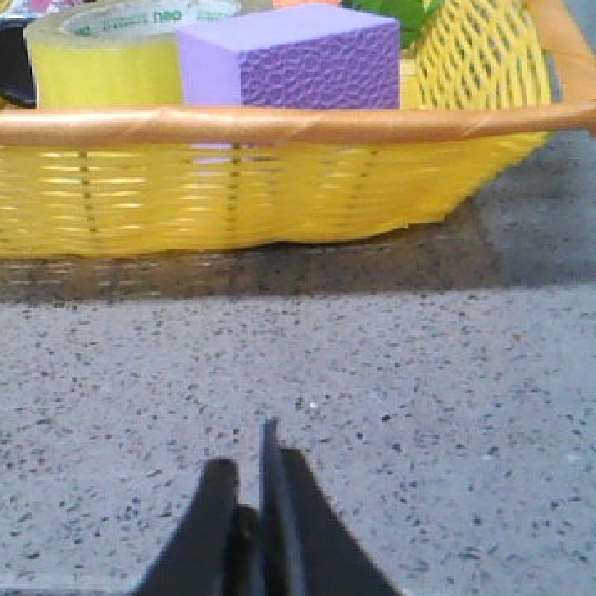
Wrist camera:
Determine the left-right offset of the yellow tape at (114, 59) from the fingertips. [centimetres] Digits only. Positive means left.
5
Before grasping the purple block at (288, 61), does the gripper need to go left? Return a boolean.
false
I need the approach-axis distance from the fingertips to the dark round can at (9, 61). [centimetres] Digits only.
33
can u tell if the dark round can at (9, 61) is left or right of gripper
left
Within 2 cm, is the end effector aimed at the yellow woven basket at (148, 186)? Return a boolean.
false
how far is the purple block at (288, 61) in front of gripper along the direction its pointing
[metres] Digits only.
0.18
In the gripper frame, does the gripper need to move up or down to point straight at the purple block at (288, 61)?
up
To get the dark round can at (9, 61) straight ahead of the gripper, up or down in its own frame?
up
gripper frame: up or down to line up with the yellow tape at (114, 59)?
up
